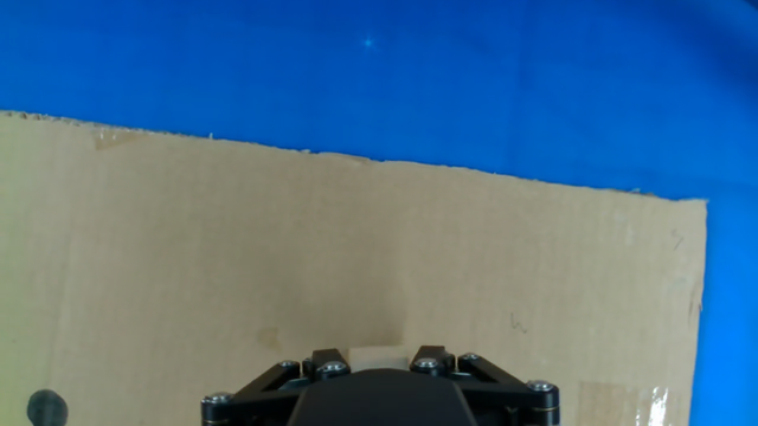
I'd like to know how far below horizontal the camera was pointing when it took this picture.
86°

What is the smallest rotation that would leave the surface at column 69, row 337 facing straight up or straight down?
0°

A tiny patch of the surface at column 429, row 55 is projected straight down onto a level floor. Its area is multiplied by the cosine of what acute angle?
0°

